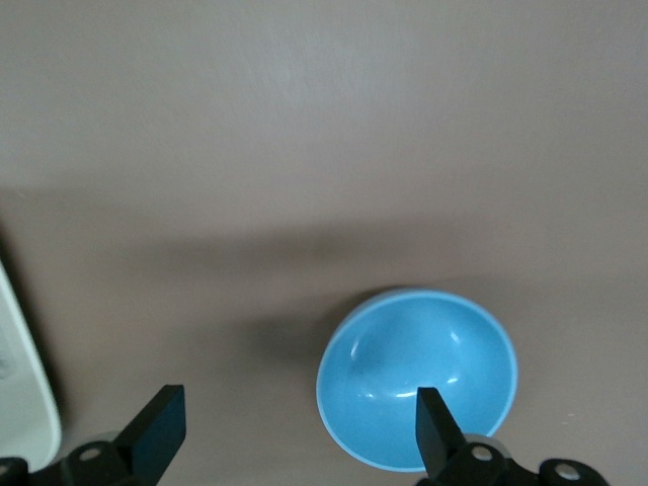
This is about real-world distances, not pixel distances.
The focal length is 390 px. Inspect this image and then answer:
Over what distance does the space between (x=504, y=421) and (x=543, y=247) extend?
154 millimetres

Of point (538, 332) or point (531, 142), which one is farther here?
point (538, 332)

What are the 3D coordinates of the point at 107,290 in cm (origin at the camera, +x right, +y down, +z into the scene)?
(-16.2, 3.2, 28.8)

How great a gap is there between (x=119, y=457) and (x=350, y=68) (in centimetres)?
24.4

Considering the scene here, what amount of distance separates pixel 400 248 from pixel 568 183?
0.131 meters

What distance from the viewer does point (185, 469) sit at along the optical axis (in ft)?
1.085

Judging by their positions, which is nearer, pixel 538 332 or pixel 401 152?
pixel 401 152

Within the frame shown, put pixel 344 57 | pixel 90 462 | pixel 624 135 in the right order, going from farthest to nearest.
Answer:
pixel 624 135 → pixel 344 57 → pixel 90 462

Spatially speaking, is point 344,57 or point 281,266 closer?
point 344,57

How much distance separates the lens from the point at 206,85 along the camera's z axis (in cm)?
25.7

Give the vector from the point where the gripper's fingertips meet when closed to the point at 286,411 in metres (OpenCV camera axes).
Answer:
(-0.023, 0.072, 0.156)

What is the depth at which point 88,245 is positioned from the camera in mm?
279

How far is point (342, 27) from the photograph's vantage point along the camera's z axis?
9.94 inches

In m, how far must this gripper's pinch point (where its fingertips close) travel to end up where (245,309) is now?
0.143

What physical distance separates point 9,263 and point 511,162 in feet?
1.207

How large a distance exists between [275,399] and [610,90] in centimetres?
33.6

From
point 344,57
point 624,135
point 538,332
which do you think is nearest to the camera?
point 344,57

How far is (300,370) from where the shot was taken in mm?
312

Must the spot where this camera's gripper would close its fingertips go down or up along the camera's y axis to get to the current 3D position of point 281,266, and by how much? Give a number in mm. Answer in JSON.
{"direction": "up", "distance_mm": 48}

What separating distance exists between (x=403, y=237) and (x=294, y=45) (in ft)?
0.494

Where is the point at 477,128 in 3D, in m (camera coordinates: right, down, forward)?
(0.105, -0.083, 0.272)

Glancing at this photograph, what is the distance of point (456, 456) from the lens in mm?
104

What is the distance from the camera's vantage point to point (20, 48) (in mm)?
246

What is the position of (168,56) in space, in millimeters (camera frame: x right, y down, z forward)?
(-103, -124, 252)

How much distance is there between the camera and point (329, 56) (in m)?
0.256

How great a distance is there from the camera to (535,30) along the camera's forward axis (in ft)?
0.848

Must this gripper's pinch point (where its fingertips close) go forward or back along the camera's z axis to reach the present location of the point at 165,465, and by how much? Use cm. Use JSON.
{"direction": "back", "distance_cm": 3.1}
